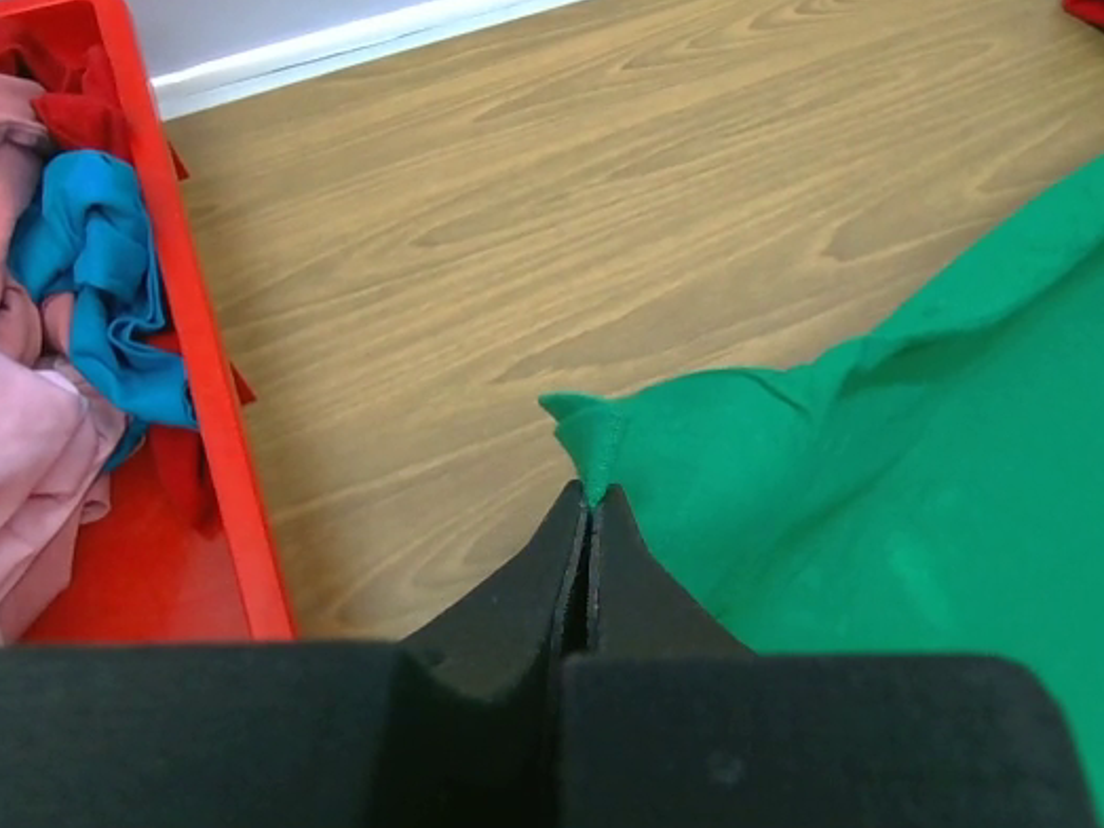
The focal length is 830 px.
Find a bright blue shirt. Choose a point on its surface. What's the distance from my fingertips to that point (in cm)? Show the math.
Where the fingertips would meet: pixel (592, 501), depth ≈ 14.9 cm
Bright blue shirt: pixel (98, 271), depth ≈ 31.7 cm
Ahead = object depth - fingertip depth = 31.7 - 14.9 = 16.8 cm
Right of the fingertips ≈ -19.9 cm
Down from the fingertips ≈ -6.7 cm
Distance = √(ahead² + right² + down²) = √(16.8² + (-19.9)² + (-6.7)²) = 26.9 cm
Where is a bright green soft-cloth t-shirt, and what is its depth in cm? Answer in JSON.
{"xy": [1003, 472], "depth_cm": 38.9}
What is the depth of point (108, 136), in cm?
34.8
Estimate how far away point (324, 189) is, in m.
0.450
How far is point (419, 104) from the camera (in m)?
0.481
